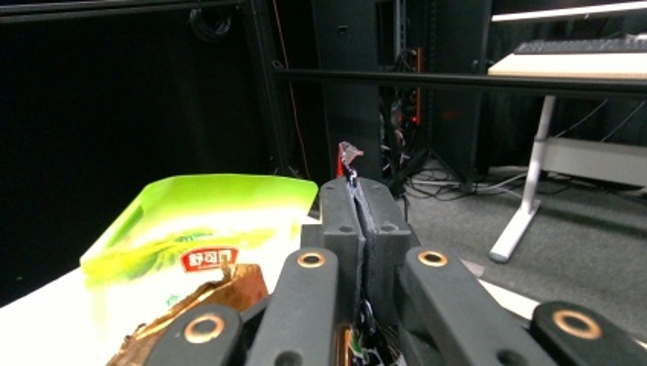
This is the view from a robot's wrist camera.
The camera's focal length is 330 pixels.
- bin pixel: not in frame
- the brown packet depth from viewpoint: 0.15 m
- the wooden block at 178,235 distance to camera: wooden block not found
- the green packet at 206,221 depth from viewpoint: 0.23 m
